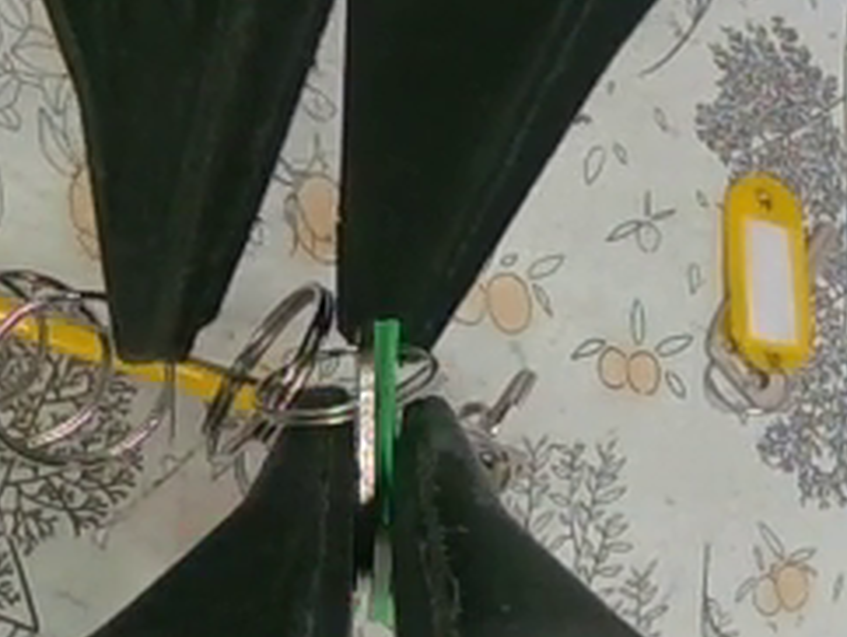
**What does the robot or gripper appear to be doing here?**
Handling keys on rings

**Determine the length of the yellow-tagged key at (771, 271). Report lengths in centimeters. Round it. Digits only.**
5

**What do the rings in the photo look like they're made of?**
They look like they're made of shiny metal.

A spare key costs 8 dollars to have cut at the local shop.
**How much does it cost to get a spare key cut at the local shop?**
A spare key costs 8 dollars to have cut.

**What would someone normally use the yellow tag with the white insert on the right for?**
Labelling keys

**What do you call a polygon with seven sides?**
A heptagon

